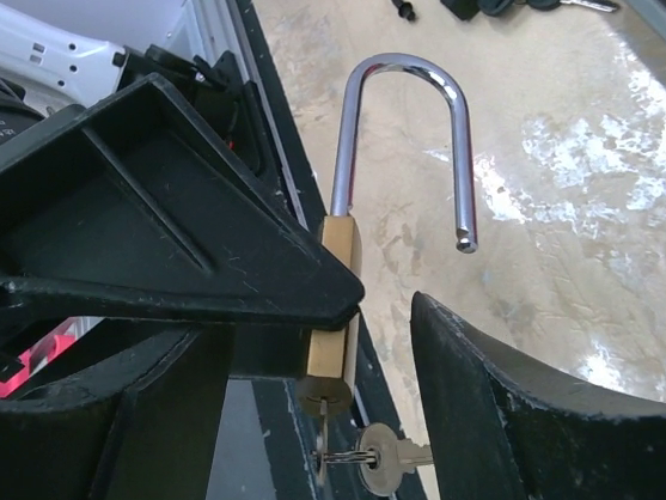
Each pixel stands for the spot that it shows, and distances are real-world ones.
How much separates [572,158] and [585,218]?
0.039 meters

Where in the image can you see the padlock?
[331,359]

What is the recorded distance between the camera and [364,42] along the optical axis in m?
0.434

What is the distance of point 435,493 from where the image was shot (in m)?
0.324

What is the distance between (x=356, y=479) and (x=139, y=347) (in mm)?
314

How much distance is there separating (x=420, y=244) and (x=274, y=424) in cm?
21.7

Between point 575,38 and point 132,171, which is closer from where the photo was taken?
point 132,171

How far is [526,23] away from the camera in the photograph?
0.323 meters

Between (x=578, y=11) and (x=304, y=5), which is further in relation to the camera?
(x=304, y=5)

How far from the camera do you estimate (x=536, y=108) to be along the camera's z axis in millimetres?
309

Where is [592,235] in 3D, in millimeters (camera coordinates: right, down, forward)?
(151, -9, 275)

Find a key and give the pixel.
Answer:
(322, 437)

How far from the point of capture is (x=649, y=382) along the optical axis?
246mm

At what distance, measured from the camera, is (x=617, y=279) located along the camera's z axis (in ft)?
0.862

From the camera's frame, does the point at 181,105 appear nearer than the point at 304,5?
Yes

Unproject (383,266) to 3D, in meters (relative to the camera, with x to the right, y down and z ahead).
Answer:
(0.040, 0.013, 0.382)

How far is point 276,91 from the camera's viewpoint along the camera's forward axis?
0.523m

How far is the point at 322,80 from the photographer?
1.539ft

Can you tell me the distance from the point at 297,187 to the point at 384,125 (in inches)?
4.55
